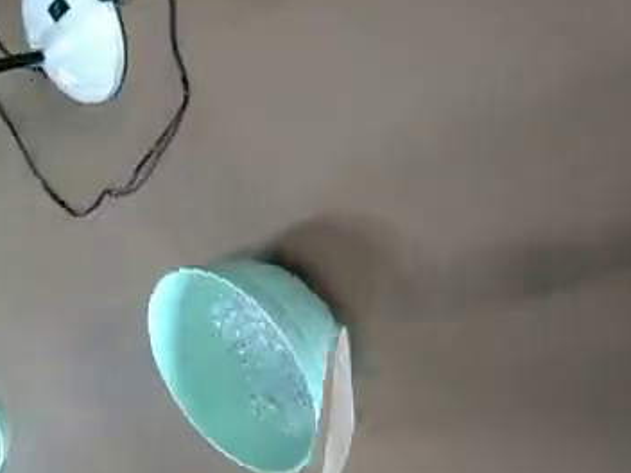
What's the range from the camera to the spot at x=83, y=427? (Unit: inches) 43.3 inches
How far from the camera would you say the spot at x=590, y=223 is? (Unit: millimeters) 434 millimeters
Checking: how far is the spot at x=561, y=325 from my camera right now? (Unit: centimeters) 47.4 centimeters
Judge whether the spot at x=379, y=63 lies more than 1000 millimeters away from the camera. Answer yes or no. no
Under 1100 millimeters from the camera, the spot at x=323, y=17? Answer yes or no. yes
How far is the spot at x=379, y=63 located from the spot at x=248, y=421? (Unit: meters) 0.351 meters
